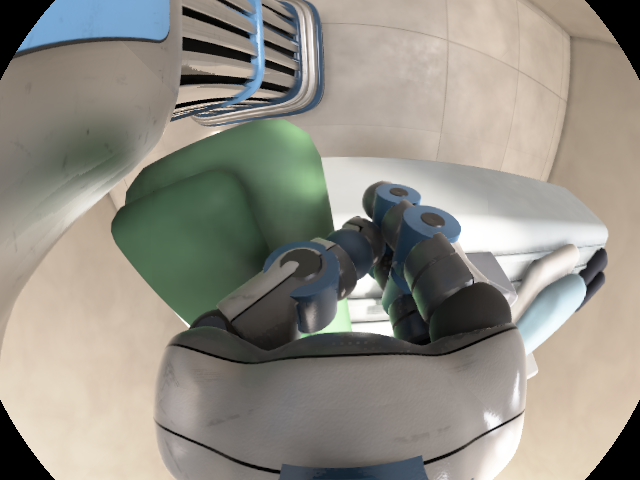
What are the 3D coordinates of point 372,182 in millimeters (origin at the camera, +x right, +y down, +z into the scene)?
(61, -67, 241)

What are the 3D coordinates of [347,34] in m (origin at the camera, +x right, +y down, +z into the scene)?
(0.106, -0.789, 0.555)

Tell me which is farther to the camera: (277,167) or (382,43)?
(382,43)

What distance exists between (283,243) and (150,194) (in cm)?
7.0

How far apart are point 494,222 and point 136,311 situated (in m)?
2.034

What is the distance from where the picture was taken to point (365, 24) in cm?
51.9

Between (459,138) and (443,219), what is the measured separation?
1.068 meters

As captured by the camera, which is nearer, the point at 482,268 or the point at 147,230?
the point at 147,230

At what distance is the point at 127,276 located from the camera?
1.165 meters

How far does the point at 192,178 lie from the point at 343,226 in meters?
0.068

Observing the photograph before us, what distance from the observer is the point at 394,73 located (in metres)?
0.650

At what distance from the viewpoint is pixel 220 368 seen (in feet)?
0.118

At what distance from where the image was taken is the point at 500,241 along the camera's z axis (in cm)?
17.6

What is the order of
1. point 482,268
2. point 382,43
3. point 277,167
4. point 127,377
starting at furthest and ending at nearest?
point 127,377, point 382,43, point 482,268, point 277,167

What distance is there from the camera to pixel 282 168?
0.086 meters

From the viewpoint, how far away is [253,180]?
0.086m

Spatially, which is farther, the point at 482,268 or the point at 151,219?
the point at 482,268

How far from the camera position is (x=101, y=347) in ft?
2.546

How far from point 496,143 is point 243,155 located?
4.157 ft

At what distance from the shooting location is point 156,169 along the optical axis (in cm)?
9.1

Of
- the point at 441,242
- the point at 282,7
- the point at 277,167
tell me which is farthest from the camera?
the point at 282,7

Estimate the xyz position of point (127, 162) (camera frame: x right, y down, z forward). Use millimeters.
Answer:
(-121, -49, 90)

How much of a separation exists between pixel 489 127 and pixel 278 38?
1022 mm
